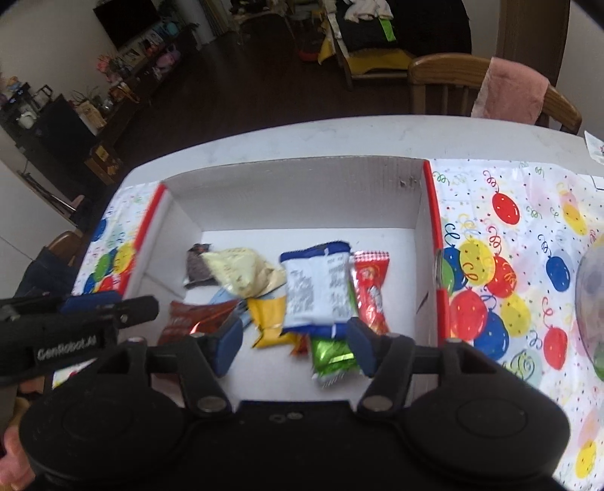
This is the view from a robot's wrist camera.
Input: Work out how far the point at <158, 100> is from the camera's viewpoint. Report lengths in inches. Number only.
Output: 97.0
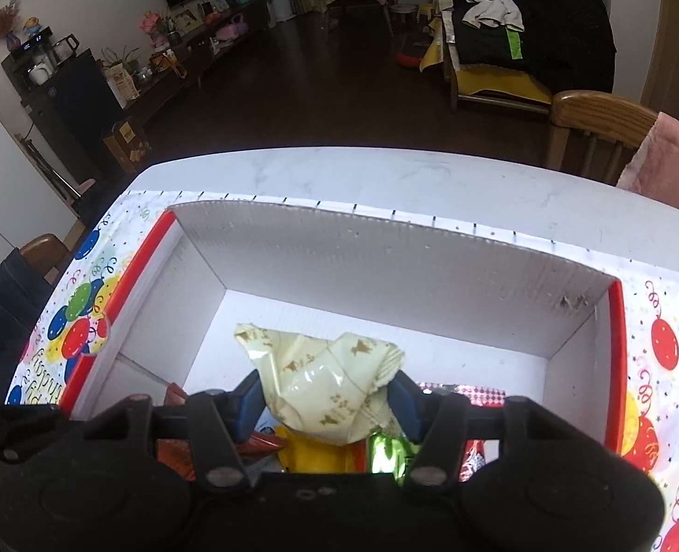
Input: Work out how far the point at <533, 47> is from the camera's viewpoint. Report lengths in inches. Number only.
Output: 43.4
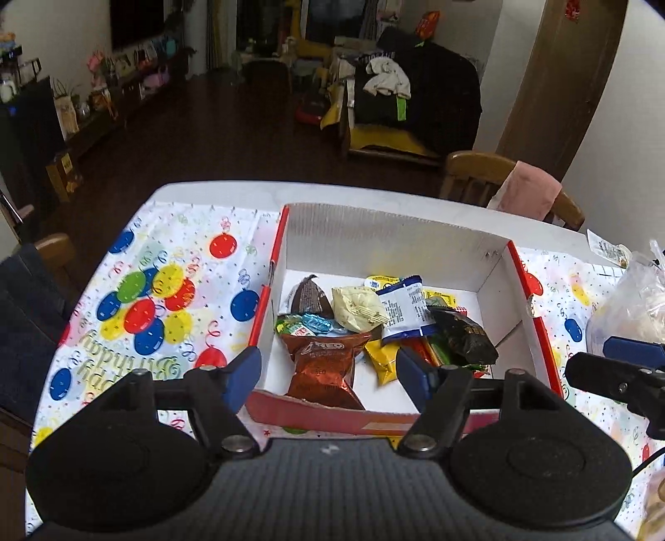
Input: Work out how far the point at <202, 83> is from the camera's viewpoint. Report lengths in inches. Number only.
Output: 124.7
